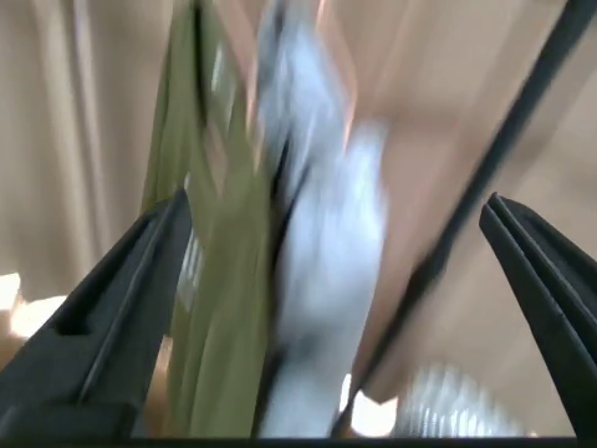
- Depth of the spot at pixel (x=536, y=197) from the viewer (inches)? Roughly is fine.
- 29 inches
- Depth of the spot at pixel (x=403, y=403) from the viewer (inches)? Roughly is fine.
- 32 inches
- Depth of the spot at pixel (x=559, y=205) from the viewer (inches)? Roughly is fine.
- 29 inches
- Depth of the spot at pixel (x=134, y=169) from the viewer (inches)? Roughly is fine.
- 31 inches
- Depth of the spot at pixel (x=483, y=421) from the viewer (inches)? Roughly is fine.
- 29 inches
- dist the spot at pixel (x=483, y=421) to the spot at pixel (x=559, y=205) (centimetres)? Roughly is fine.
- 43 centimetres
